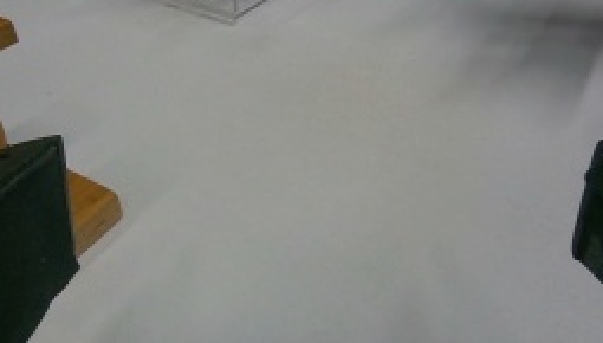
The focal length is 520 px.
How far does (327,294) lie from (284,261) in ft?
0.072

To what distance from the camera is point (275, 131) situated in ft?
0.895

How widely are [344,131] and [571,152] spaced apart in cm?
11.4

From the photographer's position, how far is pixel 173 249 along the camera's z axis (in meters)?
0.210

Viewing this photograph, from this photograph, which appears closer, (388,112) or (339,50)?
(388,112)

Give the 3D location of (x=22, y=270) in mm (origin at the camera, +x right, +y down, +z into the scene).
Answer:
(-39, 14, 71)

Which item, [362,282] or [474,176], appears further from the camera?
[474,176]

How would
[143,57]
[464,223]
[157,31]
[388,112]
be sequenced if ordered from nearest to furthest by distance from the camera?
[464,223] < [388,112] < [143,57] < [157,31]

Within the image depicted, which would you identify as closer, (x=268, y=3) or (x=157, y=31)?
(x=157, y=31)

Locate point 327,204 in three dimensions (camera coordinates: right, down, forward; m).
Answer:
(0.011, 0.015, 0.233)

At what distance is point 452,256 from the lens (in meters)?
0.213

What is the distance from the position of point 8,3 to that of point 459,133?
36.2cm

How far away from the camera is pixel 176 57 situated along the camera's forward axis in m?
0.332

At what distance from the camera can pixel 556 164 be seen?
0.259m

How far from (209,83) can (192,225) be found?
4.63 inches

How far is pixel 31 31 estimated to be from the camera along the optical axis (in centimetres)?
35.7

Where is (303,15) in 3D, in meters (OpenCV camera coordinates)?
(0.001, -0.120, 0.387)

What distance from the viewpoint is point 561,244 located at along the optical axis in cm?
21.9

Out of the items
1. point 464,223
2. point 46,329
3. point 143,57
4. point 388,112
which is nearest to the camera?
point 46,329

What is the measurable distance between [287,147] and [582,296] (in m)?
0.141

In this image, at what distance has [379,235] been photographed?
8.66 inches

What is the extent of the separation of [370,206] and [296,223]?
34mm

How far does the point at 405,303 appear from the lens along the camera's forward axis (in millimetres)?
194
